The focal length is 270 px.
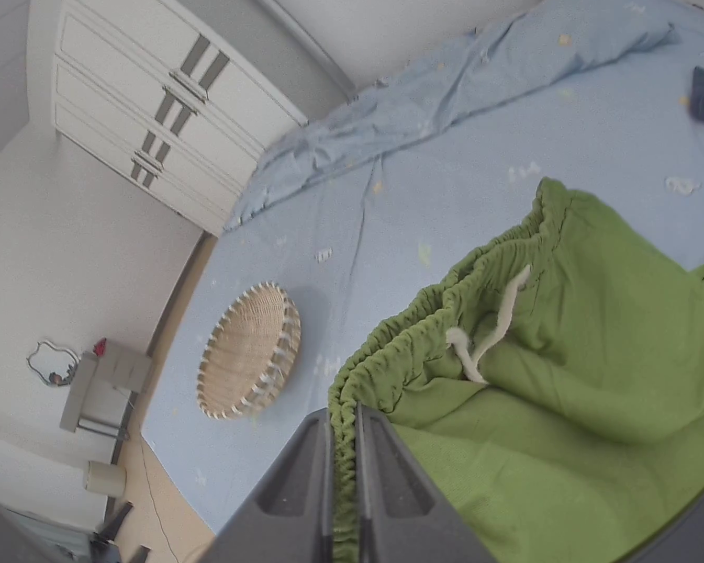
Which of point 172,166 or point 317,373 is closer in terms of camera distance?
point 317,373

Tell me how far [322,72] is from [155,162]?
127.8 centimetres

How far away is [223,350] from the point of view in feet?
1.863

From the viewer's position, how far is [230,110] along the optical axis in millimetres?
1143

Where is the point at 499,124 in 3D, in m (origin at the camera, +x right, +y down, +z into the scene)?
(0.285, -0.296, 0.436)

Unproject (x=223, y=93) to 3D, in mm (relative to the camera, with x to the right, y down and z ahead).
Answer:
(-612, -910, 1056)

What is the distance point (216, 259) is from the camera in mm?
1061

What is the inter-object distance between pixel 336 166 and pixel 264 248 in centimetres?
32.6

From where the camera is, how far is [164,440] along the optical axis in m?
0.632

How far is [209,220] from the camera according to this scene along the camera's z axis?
2.092 meters

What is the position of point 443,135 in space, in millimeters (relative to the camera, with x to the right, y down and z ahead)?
(200, -310, 524)

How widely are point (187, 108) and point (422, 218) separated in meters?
1.448

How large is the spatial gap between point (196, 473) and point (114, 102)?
1.933 m

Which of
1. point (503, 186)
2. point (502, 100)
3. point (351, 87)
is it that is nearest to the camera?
point (503, 186)

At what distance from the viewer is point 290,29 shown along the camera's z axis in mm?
1126

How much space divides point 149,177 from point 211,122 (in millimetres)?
896

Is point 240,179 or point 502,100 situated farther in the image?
point 240,179

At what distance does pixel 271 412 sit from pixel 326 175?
2.084 ft

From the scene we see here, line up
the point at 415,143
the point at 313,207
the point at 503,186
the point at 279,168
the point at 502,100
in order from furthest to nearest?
the point at 279,168
the point at 313,207
the point at 415,143
the point at 502,100
the point at 503,186

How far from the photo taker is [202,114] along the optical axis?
1168 mm

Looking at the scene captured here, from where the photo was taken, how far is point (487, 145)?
43.2 cm

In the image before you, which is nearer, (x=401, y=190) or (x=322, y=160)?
(x=401, y=190)

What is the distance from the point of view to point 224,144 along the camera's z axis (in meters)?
1.346
